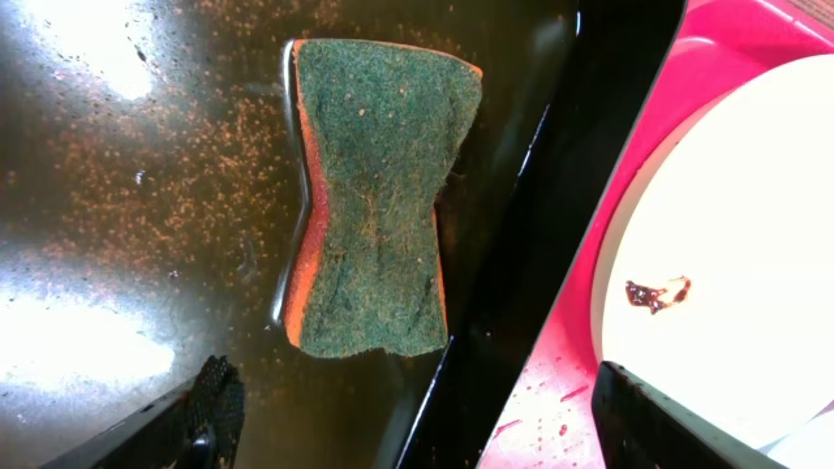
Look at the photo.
[request] How far are the pincers' tips from the wet pan at x=132, y=196 in cm? Roughly is fine.
[reply] About 10 centimetres
